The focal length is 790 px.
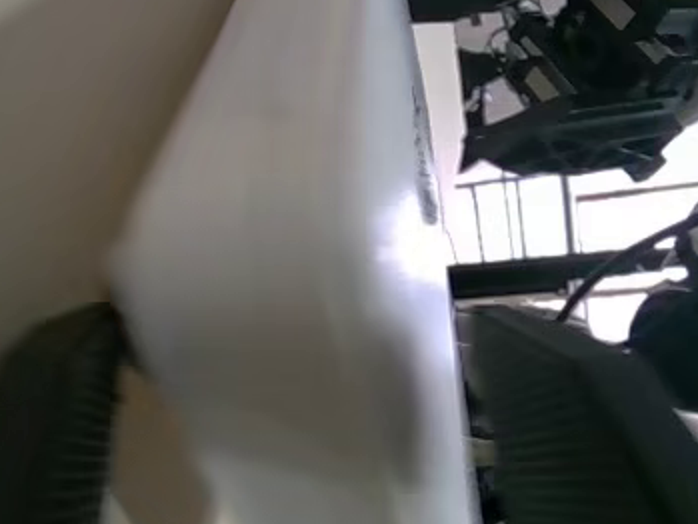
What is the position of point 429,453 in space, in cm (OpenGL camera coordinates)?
(0.9, -2.2, -9.0)

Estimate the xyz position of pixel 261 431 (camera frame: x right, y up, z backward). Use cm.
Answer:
(-1.0, -1.9, -8.8)

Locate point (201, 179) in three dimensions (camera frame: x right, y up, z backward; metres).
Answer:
(-0.016, 0.009, -0.082)

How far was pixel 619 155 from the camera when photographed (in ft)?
0.891

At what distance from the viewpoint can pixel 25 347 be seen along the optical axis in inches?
3.02

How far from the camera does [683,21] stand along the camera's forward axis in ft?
0.850

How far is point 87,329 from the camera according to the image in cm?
7.9

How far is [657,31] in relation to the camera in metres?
0.258

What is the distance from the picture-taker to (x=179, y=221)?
7.9cm

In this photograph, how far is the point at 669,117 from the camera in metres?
0.269

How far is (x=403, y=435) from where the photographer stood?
0.086m

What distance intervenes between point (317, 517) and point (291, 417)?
1.9 centimetres

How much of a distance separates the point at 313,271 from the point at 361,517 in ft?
0.120

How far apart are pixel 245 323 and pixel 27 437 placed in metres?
0.024

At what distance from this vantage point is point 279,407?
0.084 m

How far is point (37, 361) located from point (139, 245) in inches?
0.62
